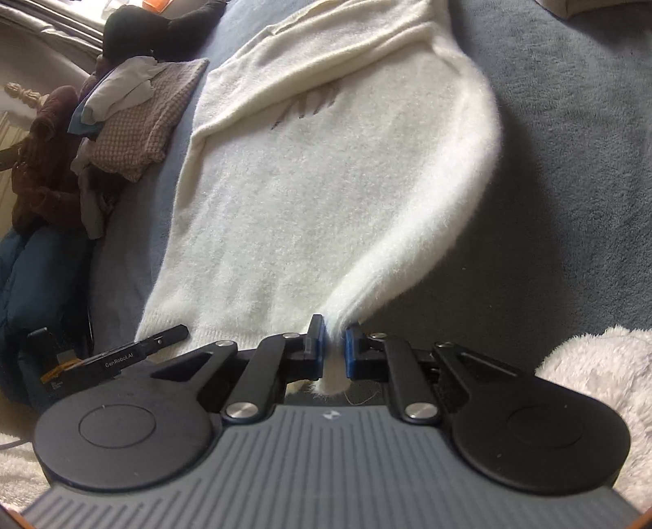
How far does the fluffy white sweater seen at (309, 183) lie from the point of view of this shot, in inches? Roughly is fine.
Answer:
approximately 12 in
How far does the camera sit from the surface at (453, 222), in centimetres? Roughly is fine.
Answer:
approximately 15 cm
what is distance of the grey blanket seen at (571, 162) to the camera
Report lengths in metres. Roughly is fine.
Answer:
approximately 0.17 m
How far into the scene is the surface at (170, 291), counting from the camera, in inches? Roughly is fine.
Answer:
approximately 15 in
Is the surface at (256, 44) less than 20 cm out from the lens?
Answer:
no
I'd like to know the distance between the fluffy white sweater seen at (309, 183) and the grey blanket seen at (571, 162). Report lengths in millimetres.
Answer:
approximately 241 mm
